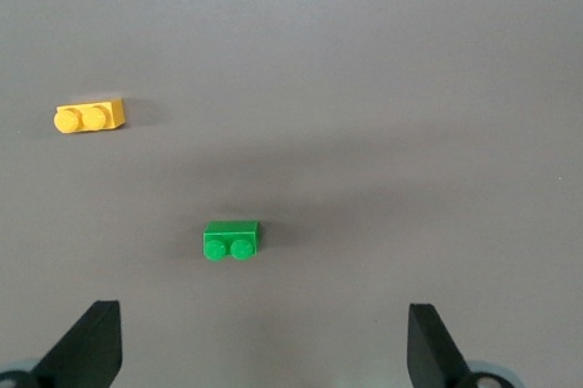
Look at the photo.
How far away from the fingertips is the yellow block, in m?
Approximately 0.438 meters.
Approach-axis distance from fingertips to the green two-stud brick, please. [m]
Still 0.404 meters.
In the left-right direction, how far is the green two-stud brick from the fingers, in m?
0.067 meters left or so.
